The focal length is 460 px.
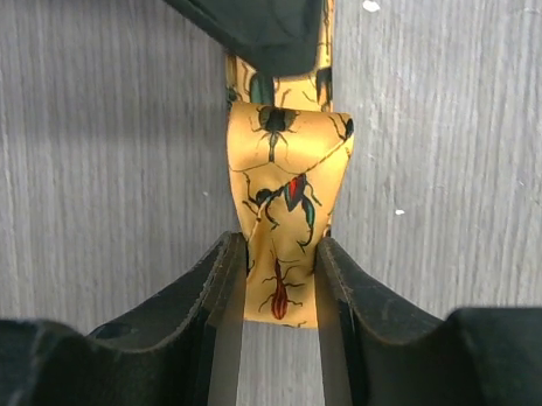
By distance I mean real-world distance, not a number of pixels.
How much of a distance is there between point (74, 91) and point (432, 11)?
14.1 cm

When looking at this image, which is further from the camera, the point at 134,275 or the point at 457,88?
the point at 134,275

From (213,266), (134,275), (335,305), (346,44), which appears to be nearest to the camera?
(335,305)

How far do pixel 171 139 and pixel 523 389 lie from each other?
0.166 metres

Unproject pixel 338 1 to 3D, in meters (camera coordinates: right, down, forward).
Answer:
(0.025, -0.076, 0.169)

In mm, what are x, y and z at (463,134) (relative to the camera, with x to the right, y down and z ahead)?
(76, -27, 176)

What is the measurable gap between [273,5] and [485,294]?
152 mm

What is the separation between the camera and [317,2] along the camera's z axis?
3.80 inches

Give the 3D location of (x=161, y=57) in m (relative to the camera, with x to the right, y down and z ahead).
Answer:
(-0.042, -0.056, 0.176)

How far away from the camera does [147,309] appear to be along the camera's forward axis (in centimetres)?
8.6

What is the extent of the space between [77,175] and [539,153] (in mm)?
184

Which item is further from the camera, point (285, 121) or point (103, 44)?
point (103, 44)

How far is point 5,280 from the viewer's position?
196mm

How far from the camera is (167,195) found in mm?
186

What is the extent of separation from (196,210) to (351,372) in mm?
126

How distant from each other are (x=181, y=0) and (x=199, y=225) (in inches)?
4.33

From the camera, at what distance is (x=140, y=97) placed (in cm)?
17.9

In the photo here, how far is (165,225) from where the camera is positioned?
0.619 feet

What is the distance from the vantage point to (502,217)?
182mm

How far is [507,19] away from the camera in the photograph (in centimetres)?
16.7

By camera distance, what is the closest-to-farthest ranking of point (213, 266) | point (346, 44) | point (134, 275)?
point (213, 266)
point (346, 44)
point (134, 275)

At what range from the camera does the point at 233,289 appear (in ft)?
0.358

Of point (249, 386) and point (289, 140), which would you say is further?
point (249, 386)
